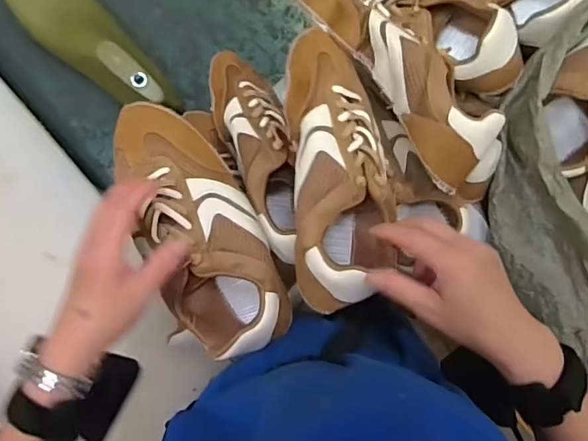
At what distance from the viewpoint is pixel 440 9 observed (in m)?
0.519

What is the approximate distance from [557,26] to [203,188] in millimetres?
370

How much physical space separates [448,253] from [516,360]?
0.086 m

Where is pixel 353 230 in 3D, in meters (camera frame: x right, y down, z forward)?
(0.056, 0.010, 0.467)

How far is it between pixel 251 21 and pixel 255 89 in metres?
0.175

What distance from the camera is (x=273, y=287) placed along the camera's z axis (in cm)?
42.5

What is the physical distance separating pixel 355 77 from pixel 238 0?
276 mm

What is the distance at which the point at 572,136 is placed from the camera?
537mm

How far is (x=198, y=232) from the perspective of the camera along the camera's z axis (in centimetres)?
42.4

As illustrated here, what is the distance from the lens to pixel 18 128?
1.855 ft

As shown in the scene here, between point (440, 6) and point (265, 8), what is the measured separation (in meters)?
0.229

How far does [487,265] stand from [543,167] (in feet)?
0.583

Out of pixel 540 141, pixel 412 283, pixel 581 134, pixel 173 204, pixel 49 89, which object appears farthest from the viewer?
pixel 49 89

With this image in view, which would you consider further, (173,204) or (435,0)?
(435,0)

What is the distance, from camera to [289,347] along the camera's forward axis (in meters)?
0.474

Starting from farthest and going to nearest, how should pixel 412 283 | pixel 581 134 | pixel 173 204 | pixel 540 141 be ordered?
pixel 581 134 > pixel 540 141 > pixel 173 204 > pixel 412 283

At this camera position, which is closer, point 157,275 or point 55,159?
point 157,275

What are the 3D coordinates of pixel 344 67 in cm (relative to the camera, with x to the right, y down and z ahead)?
(4.5, -13.6, 44.2)

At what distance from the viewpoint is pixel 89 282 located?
361 millimetres

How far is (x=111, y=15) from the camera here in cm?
61.9

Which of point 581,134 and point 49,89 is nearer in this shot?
point 581,134

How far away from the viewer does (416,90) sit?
1.386 ft

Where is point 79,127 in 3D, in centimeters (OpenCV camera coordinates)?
(-26.7, -11.5, 61.8)
